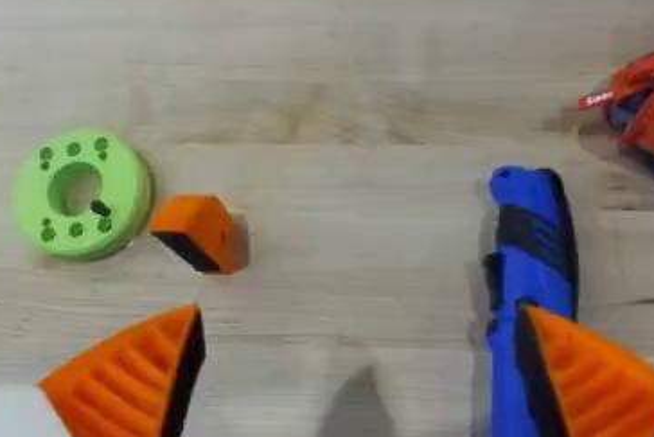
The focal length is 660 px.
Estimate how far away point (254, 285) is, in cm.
42.7
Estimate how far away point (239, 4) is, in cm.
47.5
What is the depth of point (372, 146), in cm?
44.2
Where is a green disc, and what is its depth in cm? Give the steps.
Location: (83, 234)
Edge pixels: (15, 194), (151, 194)
Apparent size = 151 − 15 = 136 px
True size ≈ 9.0 cm
Depth = focal length × true size ÷ apparent size = 660 × 9.0 ÷ 136 = 43.7 cm
